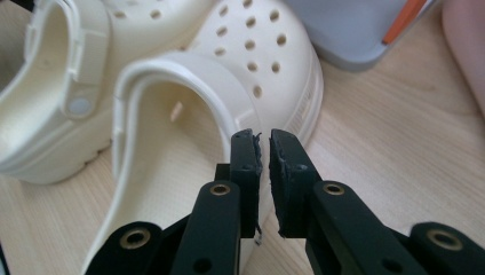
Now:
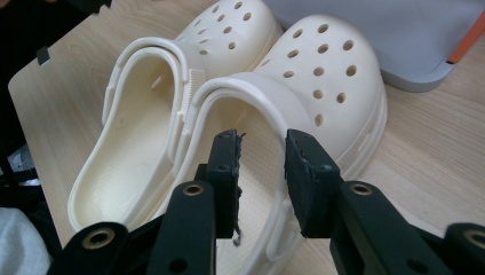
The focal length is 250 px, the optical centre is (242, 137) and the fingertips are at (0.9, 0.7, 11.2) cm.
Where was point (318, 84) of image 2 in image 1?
[251, 56]
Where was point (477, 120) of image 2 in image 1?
[403, 101]
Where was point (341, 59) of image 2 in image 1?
[269, 30]
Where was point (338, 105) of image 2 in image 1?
[274, 75]
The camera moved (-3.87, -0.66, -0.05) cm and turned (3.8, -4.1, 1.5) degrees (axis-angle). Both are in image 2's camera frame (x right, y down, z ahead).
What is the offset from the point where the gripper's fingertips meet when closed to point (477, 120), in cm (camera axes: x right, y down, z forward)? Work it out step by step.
In image 1: (403, 101)
Lens distortion: small
Corrected for the turn = (403, 101) rotated by (-3.8, 4.1, -1.5) degrees = (427, 112)
Shift in x = 427 - 477 = -50 px
Pixels from centre = 427 - 242 = 185 px
Depth = (focal length * move right - pixels from centre * move ahead) / shift = (250 * (-3.87) - 185 * (-0.05)) / (-50) = (-967.5 - (-9.25)) / (-50) = -958.25 / (-50) = 19.2 cm
Right of the camera ≈ 18.3 cm
Down from the camera ≈ -1.3 cm
From the fingertips = (right, down, depth) - fingertips = (18.3, -1.3, 19.2) - (0.9, 0.7, 11.2) = (17.4, -2.0, 8.0) cm
Would closing now pinch that exact spot? no
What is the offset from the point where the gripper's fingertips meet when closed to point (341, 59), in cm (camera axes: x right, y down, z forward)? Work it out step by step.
In image 1: (269, 30)
Lens distortion: small
Corrected for the turn = (269, 30) rotated by (-3.8, 4.1, -1.5) degrees = (284, 47)
Shift in x = 284 - 341 = -57 px
Pixels from centre = 284 - 242 = 42 px
Depth = (focal length * move right - pixels from centre * move ahead) / shift = (250 * (-3.87) - 42 * (-0.05)) / (-57) = (-967.5 - (-2.1)) / (-57) = -965.4 / (-57) = 16.9 cm
Right of the camera = (x - centre x) * depth / focal length = (341 - 242) * 16.9 / 250 = 6.7 cm
Down from the camera = (y - centre y) * depth / focal length = (59 - 137) * 16.9 / 250 = -5.3 cm
From the fingertips = (right, down, depth) - fingertips = (6.7, -5.3, 16.9) - (0.9, 0.7, 11.2) = (5.8, -6.0, 5.7) cm
Would closing now pinch that exact spot? no
